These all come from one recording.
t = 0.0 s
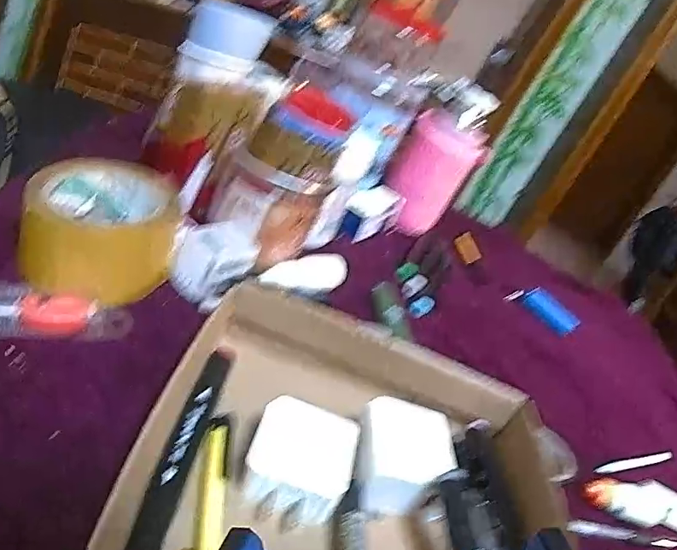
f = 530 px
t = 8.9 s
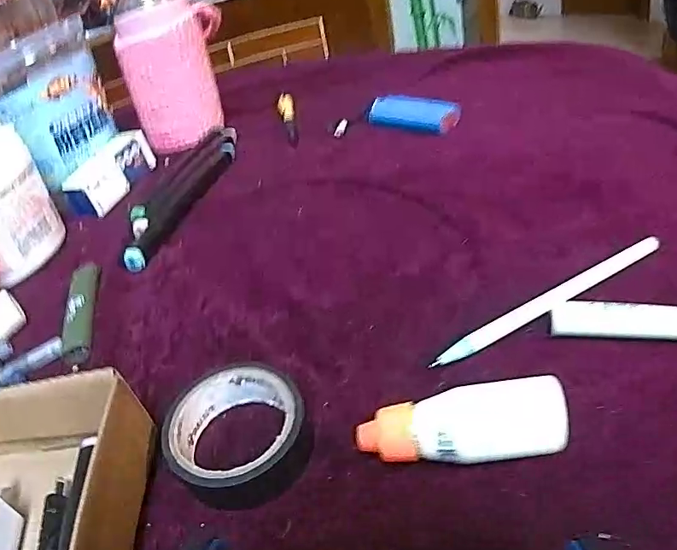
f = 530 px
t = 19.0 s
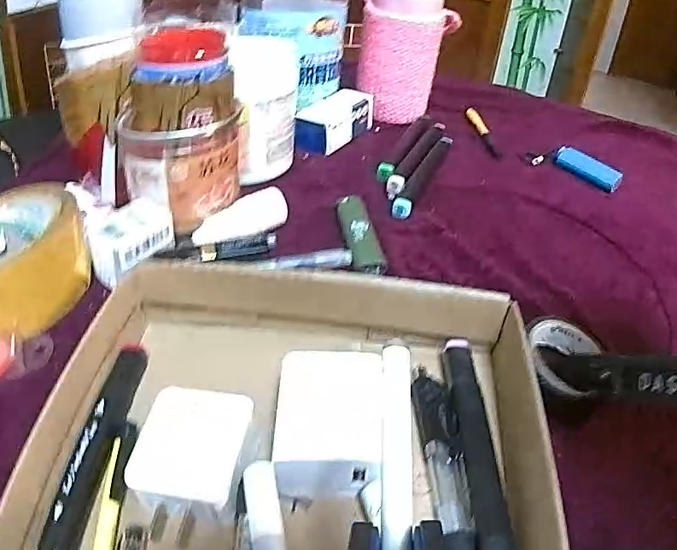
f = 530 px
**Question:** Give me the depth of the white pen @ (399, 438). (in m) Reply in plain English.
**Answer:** Maybe 0.13 metres.

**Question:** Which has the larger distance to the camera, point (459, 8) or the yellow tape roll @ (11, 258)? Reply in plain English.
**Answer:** The more distant is point (459, 8).

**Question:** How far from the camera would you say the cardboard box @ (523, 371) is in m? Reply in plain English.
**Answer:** The camera is 0.22 metres from the cardboard box @ (523, 371).

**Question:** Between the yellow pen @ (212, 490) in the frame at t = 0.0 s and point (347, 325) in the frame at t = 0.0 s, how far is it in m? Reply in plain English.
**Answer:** My estimate is 0.14 metres.

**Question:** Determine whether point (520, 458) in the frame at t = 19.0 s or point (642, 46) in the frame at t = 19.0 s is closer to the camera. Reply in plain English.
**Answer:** Point (520, 458) in the frame at t = 19.0 s, I think.

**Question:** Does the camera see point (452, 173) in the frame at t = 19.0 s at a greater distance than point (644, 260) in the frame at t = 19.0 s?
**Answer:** yep

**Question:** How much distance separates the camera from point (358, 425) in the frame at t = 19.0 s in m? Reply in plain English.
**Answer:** 0.20 metres or so.

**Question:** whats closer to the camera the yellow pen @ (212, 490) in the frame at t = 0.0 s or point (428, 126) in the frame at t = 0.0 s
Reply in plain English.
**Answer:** Looks like the yellow pen @ (212, 490) in the frame at t = 0.0 s.

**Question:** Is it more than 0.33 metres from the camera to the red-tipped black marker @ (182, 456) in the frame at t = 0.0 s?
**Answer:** nope

